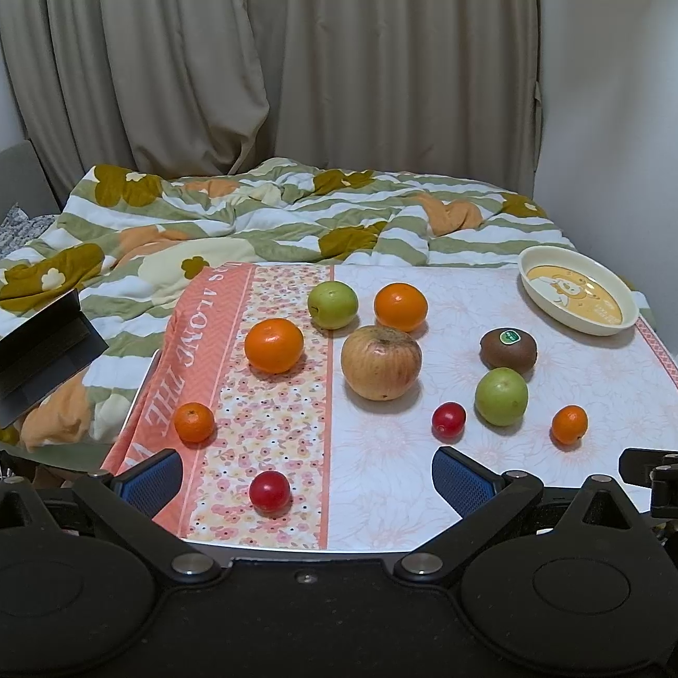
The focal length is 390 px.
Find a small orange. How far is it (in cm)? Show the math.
Position in the image: (194, 423)
Edge pixels: (189, 402), (199, 446)
Span in pixels = √((199 - 189)² + (446 - 402)²) = 45 px
Real span ≈ 3.9 cm
Depth = focal length × real span / span in pixels = 390 × 3.9 / 45 = 33.8 cm
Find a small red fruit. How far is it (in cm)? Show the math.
Position in the image: (270, 492)
Edge pixels: (248, 493), (290, 490)
Span in pixels = √((290 - 248)² + (493 - 490)²) = 42 px
Real span ≈ 3.1 cm
Depth = focal length × real span / span in pixels = 390 × 3.1 / 42 = 28.8 cm
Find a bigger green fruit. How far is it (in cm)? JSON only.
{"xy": [501, 397], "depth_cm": 30.6}
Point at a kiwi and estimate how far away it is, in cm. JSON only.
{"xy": [507, 351], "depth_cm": 35.3}
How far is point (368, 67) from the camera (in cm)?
115.2
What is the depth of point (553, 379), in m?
0.36
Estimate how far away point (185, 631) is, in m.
0.04
